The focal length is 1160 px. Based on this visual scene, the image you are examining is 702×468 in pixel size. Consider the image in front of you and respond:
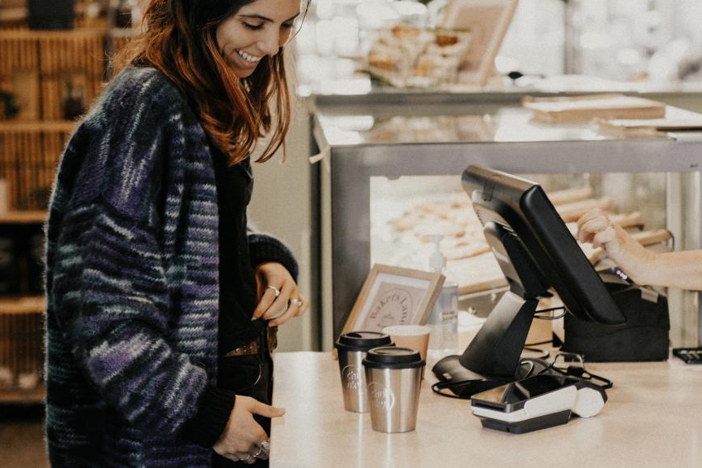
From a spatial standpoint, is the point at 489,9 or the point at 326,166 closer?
the point at 326,166

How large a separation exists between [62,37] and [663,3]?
6.63 meters

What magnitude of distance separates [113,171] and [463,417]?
0.65 meters

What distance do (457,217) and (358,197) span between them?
0.50 meters

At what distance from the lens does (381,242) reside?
2.54 meters

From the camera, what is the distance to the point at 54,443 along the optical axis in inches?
73.4

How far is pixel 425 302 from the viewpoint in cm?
220

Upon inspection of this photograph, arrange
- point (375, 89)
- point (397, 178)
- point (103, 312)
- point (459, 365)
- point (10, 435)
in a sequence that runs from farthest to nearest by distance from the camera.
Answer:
point (10, 435)
point (375, 89)
point (397, 178)
point (459, 365)
point (103, 312)

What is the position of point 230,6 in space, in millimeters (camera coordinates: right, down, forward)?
(-184, -350, 1801)

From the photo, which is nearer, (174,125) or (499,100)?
(174,125)

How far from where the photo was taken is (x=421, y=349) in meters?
2.01

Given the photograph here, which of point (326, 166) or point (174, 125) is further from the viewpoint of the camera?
point (326, 166)

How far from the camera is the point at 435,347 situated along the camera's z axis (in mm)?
2312

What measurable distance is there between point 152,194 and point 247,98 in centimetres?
28

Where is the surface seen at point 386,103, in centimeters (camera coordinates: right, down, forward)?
(11, -40, 359)

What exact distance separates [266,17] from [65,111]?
3.84m

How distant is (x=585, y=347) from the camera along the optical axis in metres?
2.13

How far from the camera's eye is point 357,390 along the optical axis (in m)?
1.85

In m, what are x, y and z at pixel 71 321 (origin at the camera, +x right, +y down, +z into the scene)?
(-0.40, 0.13, 1.72)

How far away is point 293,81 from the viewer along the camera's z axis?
2.25 metres

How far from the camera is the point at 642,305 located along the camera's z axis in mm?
2125

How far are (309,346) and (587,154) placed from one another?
1.88 meters

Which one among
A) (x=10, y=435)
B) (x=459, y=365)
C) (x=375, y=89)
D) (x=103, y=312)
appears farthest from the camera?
(x=10, y=435)
